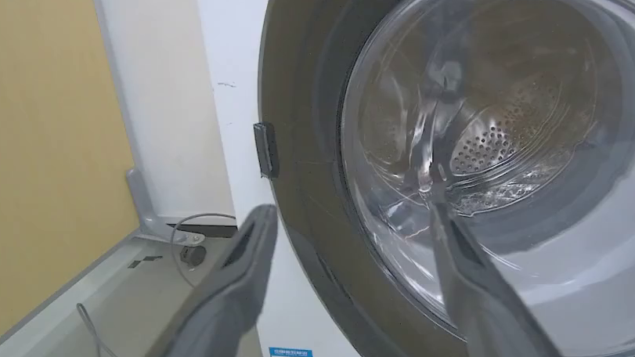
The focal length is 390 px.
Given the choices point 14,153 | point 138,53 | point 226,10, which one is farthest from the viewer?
point 138,53

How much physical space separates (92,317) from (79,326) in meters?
0.031

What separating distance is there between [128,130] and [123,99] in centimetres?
8.0

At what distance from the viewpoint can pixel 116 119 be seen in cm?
104.8

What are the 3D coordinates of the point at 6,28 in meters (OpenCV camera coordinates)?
(-0.597, -0.289, 0.784)

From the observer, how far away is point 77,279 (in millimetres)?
954

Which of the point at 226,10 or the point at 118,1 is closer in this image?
the point at 226,10

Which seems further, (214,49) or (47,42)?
(47,42)

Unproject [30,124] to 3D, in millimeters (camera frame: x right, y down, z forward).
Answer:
(-591, -110, 843)

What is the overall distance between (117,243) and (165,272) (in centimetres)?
14.6

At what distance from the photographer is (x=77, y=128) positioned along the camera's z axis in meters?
0.941

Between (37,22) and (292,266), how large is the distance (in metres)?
0.772

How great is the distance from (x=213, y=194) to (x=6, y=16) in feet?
1.940

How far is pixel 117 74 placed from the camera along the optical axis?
1.044 meters

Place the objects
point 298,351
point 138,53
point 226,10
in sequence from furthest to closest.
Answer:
1. point 138,53
2. point 298,351
3. point 226,10

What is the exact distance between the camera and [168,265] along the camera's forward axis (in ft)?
3.618

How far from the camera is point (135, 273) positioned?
1.087 m

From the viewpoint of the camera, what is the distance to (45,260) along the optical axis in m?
0.876

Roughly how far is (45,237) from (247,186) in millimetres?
656

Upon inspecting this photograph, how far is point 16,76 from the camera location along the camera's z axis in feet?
2.653

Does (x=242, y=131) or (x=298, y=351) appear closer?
(x=242, y=131)

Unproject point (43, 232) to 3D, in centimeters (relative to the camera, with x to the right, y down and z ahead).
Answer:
(-59.0, 11.8, 87.2)

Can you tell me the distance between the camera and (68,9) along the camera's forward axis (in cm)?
90.6
